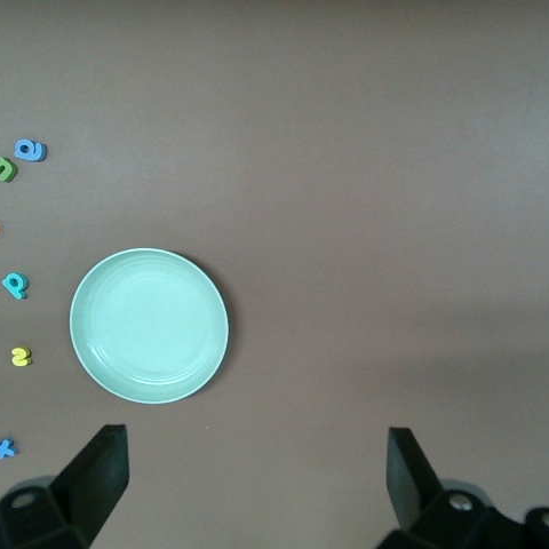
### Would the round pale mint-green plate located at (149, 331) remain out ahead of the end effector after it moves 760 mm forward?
No.

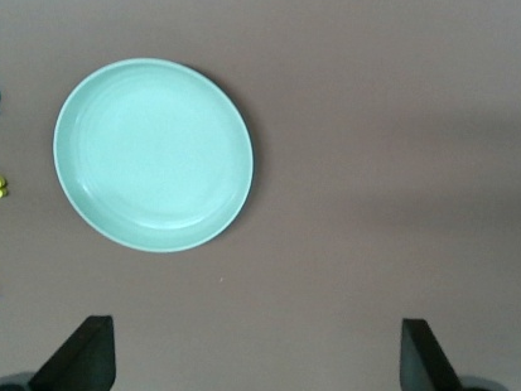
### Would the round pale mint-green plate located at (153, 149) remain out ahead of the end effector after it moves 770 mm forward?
No.

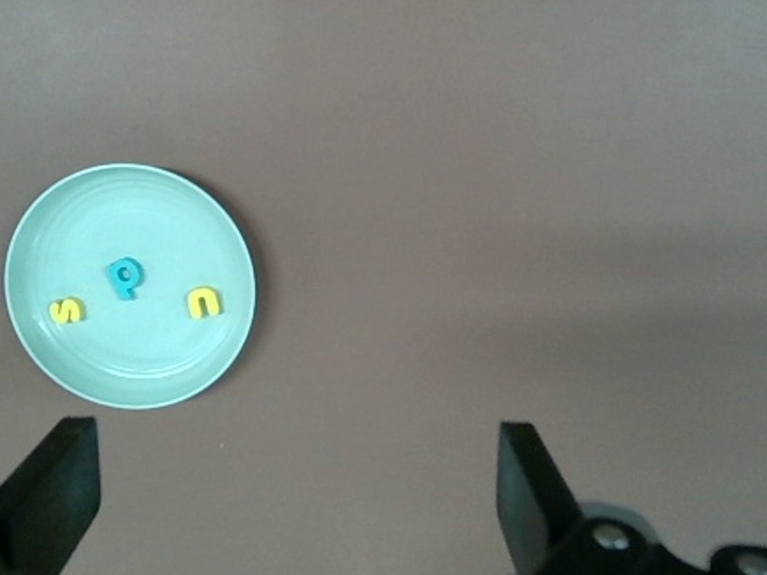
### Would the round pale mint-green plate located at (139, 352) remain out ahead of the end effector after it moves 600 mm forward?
No.

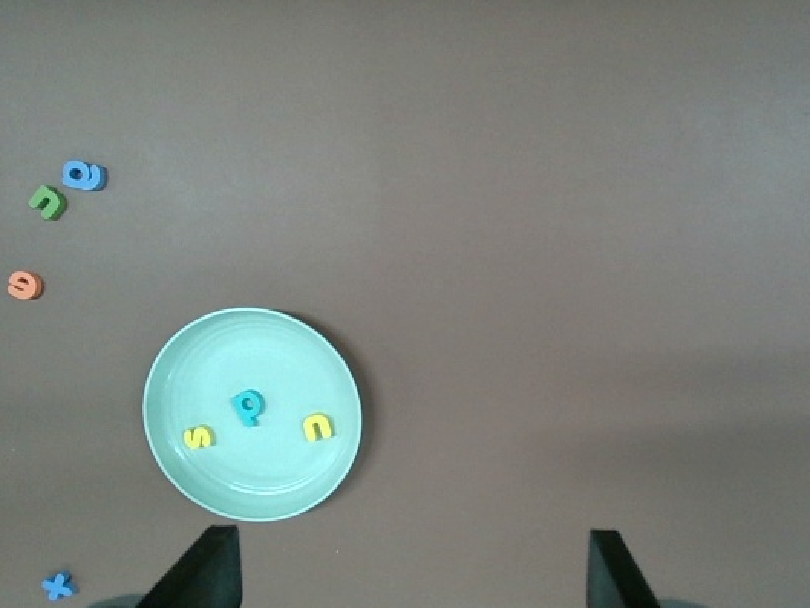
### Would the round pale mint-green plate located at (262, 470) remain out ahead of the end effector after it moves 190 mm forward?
Yes.

